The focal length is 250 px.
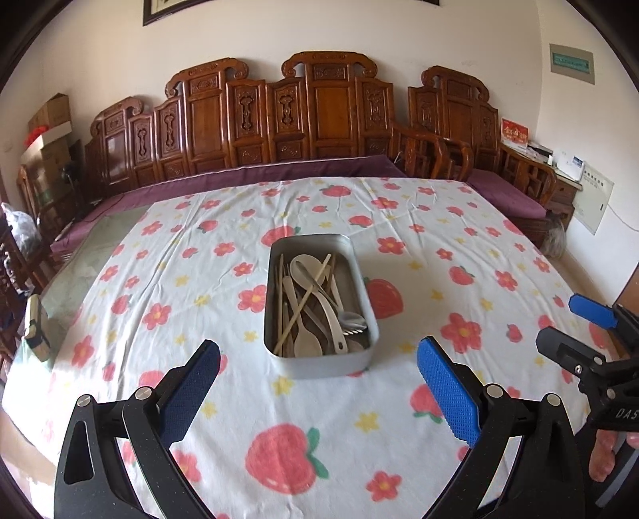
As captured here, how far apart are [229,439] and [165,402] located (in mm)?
202

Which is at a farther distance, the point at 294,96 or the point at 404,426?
the point at 294,96

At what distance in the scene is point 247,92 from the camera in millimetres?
1032

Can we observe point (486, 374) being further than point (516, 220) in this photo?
No

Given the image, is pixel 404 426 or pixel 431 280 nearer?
pixel 404 426

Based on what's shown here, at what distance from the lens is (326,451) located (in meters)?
0.200

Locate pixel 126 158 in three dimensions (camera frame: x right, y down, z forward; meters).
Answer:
(-1.249, -0.735, 1.100)

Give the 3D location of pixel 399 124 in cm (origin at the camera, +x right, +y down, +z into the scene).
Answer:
(43.3, -78.9, 109.8)

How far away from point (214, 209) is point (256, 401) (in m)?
0.502

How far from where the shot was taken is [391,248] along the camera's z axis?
44.5 cm

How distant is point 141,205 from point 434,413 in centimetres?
134.6

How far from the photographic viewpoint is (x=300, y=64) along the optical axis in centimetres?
97.5

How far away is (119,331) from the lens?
301mm

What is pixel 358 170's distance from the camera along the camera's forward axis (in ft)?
3.506

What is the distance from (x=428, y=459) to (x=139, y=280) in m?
0.549

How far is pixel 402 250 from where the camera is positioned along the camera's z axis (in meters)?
0.440

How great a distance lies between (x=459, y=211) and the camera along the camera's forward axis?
563 millimetres

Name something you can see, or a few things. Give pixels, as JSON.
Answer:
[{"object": "grey metal tin", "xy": [358, 280]}]
